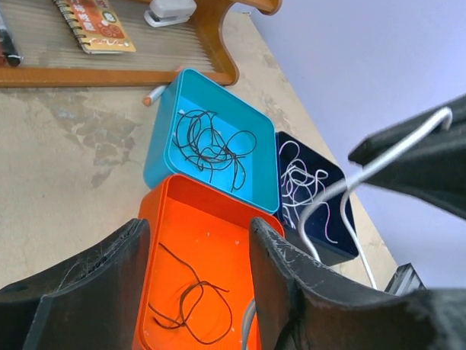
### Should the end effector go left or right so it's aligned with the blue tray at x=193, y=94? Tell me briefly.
Going by the photo, left.

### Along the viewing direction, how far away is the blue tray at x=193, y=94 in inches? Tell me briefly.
It's roughly 20.5 in from the lens.

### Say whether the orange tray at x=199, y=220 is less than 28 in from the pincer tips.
Yes

